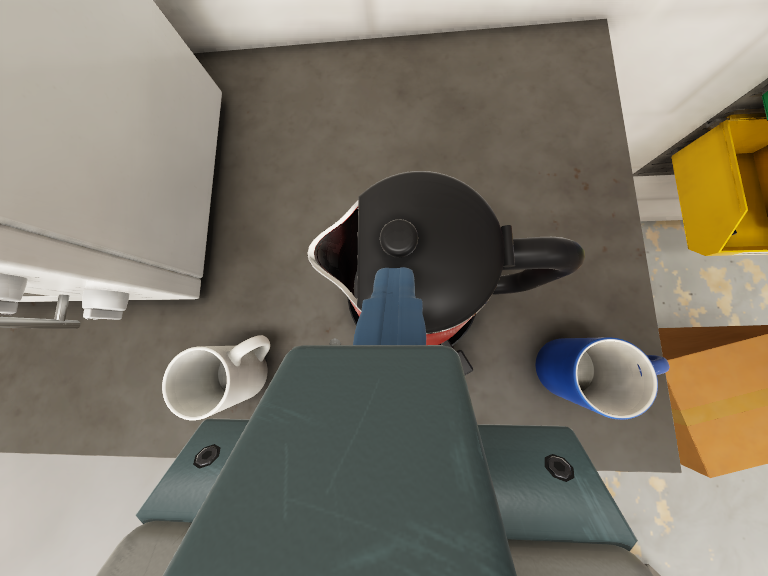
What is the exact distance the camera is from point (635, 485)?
1.119 m

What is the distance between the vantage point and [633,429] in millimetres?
359

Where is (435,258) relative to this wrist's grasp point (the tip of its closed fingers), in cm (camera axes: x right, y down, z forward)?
(2.8, -1.5, 1.9)

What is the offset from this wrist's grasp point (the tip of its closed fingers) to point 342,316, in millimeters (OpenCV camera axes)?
(-67, 46, 244)

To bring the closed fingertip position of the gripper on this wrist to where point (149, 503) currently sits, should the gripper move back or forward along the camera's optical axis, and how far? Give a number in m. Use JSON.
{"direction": "back", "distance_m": 0.119}

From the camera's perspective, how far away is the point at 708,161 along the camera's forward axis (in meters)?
0.697

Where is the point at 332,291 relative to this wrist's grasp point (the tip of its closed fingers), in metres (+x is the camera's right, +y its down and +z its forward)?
(-0.083, 0.010, 0.251)

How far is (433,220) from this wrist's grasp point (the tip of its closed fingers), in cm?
5.5

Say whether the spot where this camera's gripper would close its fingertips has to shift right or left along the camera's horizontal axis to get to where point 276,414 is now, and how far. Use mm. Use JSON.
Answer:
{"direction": "left", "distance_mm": 21}

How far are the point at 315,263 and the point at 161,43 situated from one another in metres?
0.403

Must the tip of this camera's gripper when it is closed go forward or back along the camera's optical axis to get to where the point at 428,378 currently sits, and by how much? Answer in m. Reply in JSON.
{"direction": "back", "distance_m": 0.126}

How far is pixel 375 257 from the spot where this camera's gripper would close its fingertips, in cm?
3.2

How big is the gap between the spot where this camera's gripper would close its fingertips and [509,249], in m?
0.084

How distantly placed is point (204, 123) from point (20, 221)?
0.950ft

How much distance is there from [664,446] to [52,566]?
4.061 ft

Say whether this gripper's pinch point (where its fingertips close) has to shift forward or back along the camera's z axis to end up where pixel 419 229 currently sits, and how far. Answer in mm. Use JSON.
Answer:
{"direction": "forward", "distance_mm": 23}

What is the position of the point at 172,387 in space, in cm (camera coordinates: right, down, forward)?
(-24.6, 11.6, 32.7)

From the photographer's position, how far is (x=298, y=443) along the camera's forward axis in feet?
0.113

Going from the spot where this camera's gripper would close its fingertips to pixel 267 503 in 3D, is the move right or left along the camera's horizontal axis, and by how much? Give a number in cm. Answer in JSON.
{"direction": "left", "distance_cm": 1.9}

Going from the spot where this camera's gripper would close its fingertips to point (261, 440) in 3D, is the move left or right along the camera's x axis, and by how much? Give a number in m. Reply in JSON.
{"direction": "left", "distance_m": 0.022}
